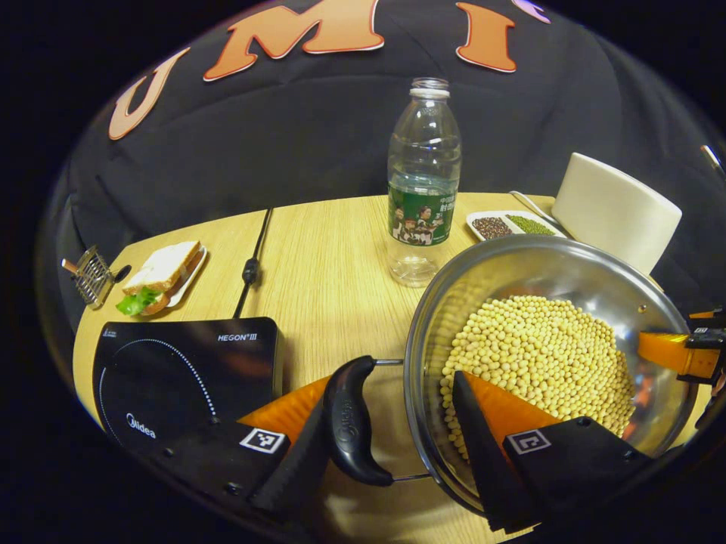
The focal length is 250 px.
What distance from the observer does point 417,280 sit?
236 millimetres

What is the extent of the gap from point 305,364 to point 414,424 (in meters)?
0.121

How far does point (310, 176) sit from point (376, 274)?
0.354 metres

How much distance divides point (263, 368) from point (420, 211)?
0.167 meters

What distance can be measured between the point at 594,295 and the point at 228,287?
422 mm

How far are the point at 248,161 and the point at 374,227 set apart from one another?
13.76 inches

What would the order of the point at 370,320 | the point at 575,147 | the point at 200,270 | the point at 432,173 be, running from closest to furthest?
the point at 432,173 < the point at 370,320 < the point at 200,270 < the point at 575,147

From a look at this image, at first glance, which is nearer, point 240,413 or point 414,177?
point 240,413

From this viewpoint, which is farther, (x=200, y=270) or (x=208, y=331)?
(x=200, y=270)

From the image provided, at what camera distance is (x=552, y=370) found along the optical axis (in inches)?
5.20

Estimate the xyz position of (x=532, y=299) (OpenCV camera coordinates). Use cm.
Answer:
(16.3, 3.1, 19.1)

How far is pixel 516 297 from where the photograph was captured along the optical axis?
19.5 centimetres

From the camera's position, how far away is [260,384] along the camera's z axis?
126 mm

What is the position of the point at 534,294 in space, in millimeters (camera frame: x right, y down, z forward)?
(167, 26, 194)

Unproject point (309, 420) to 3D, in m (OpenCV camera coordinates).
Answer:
(-0.027, 0.075, 0.088)

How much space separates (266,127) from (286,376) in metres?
0.493

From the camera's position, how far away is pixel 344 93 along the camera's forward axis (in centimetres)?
34.2

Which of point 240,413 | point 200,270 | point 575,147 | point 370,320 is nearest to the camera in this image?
point 240,413

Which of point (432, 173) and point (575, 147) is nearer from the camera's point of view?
point (432, 173)

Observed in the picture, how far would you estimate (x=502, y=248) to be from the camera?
0.175m

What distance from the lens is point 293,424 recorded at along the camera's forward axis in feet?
0.274

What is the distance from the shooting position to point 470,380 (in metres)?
0.119

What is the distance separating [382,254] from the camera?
0.296 metres
